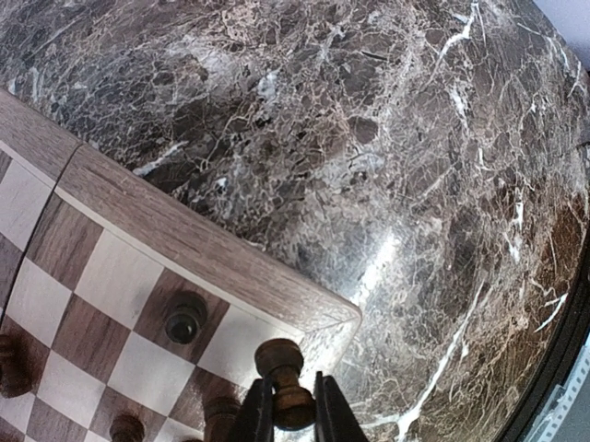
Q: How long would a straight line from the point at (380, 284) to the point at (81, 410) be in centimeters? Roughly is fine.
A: Roughly 16 cm
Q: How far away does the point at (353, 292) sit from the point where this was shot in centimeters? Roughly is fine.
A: Roughly 16 cm
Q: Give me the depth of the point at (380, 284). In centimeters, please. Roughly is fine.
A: Roughly 16 cm
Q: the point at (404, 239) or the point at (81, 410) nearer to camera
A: The point at (81, 410)
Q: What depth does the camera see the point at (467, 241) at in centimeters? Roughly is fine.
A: Roughly 17 cm
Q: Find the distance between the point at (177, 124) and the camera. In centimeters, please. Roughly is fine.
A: Roughly 14 cm
